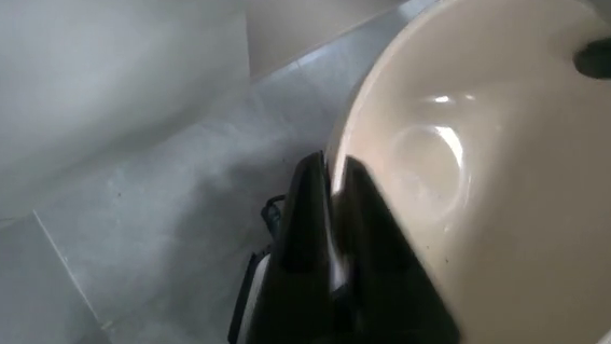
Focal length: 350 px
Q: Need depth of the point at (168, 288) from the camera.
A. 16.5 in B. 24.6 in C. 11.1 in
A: B
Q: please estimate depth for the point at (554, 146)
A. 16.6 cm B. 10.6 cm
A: A
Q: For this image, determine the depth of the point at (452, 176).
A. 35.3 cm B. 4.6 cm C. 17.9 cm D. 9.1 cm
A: C
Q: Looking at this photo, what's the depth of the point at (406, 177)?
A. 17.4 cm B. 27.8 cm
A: A
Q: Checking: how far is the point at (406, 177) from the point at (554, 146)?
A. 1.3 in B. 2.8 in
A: B
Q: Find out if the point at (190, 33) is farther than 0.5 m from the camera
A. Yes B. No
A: B
